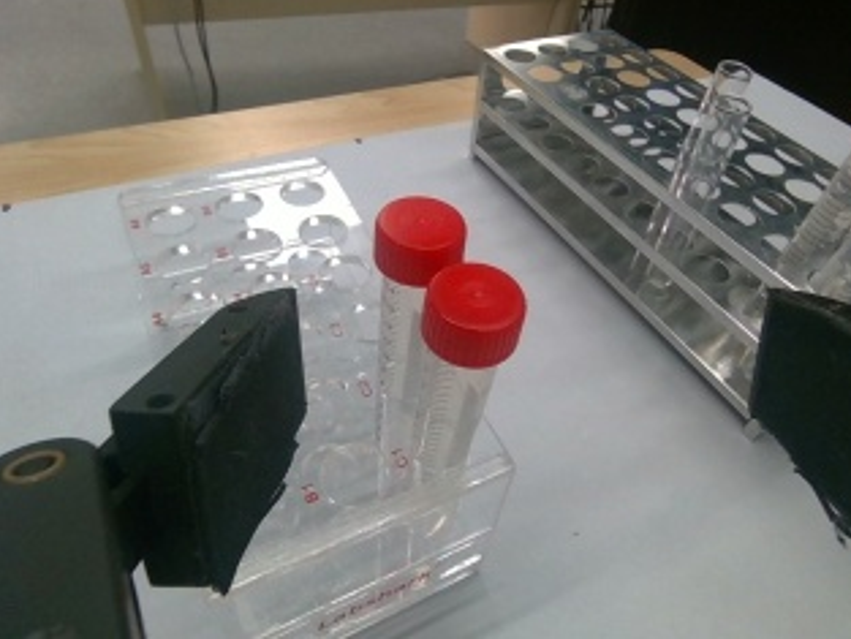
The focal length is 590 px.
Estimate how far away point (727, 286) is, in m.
0.251
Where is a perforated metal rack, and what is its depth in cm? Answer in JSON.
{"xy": [585, 115], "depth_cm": 30.0}
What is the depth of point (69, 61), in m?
1.886
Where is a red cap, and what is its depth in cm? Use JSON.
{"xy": [474, 303], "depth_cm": 11.7}
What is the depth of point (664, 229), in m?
0.271
